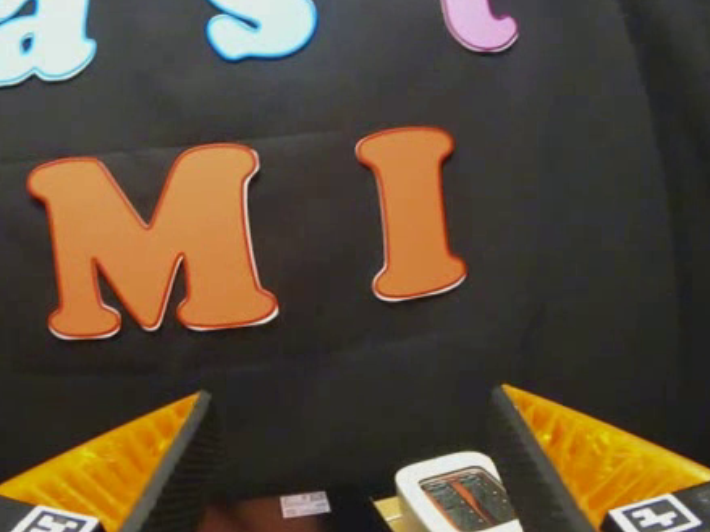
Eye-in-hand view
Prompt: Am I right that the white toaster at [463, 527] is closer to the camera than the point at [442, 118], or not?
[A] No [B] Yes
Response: [B]

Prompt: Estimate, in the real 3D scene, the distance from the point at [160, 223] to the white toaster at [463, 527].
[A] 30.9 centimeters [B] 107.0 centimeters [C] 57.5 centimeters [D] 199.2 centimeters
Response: [C]

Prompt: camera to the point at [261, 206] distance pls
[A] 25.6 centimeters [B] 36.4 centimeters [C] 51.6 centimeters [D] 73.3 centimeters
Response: [D]

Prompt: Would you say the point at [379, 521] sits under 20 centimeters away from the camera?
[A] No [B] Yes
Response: [A]

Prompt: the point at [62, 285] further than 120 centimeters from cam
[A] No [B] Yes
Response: [A]

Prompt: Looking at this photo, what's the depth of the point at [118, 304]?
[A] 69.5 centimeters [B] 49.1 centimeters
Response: [A]

